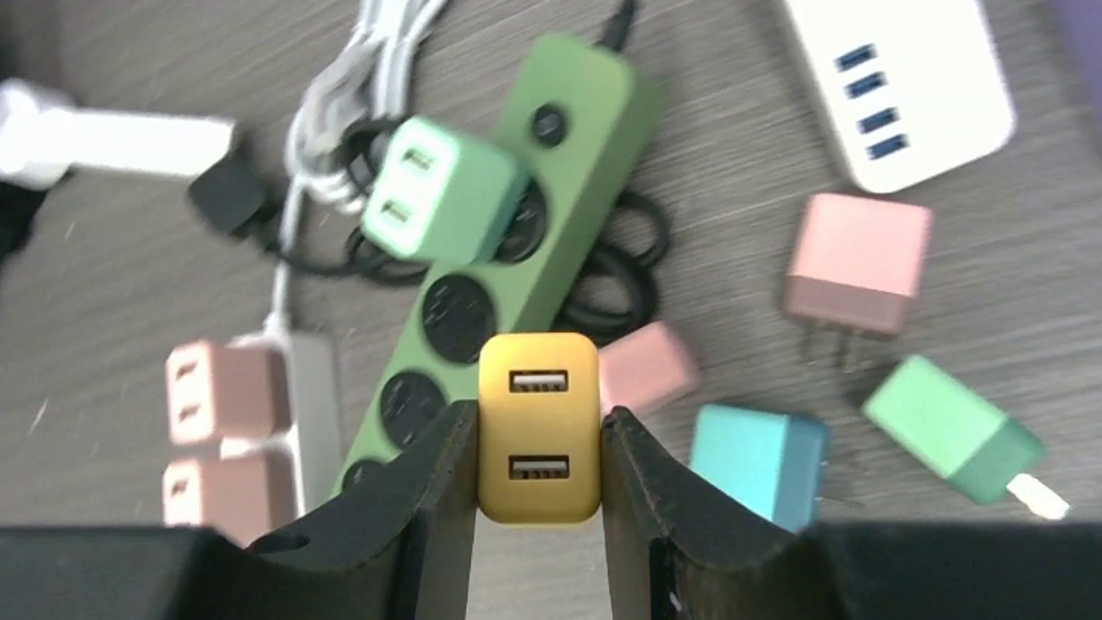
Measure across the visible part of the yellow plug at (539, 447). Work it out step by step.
True size ≈ 3.9 cm
Endpoints: (539, 334), (539, 524)
Size in the image = 524 − 334 = 190 px
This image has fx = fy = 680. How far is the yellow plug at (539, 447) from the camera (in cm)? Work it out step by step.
Depth = focal length × true size ÷ size in the image = 680 × 3.9 ÷ 190 = 14.0 cm
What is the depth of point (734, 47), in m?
0.280
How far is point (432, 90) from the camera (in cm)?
33.6
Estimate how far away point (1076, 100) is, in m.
0.232
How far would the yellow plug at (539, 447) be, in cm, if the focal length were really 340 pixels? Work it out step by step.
Depth = focal length × true size ÷ size in the image = 340 × 3.9 ÷ 190 = 7.0 cm
